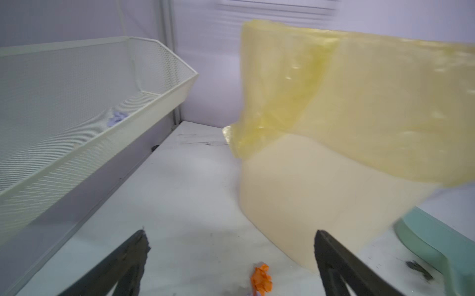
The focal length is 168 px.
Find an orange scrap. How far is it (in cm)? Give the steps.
Pixel: (261, 279)
Endpoints: (251, 283), (271, 277)
Apparent size = √((271 - 251)² + (283 - 277)²) = 21 px
True size ≈ 2.8 cm
Distance = focal length · true size / apparent size = 168 · 2.8 / 21 = 22.4 cm
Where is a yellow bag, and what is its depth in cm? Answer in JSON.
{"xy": [366, 113], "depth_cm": 10.9}
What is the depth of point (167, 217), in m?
0.292
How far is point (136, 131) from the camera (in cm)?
20.2
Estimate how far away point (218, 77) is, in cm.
48.1
